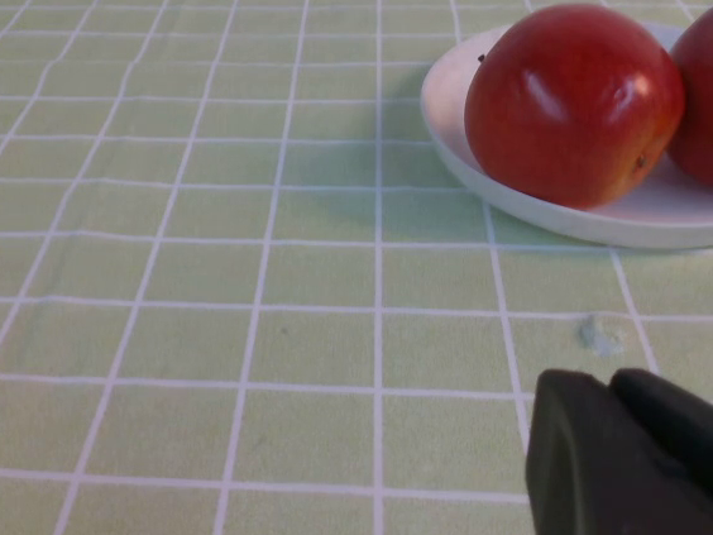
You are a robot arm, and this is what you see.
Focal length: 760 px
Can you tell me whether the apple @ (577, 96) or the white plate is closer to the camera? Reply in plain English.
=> Of the apple @ (577, 96) and the white plate, the lower depth value goes to the apple.
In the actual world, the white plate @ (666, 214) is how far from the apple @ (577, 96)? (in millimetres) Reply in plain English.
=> The direct distance between the white plate @ (666, 214) and the apple @ (577, 96) works out to 79 millimetres.
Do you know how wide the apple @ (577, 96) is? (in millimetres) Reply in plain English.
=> A grasp on the apple @ (577, 96) requires a jaw opening of about 80 millimetres.
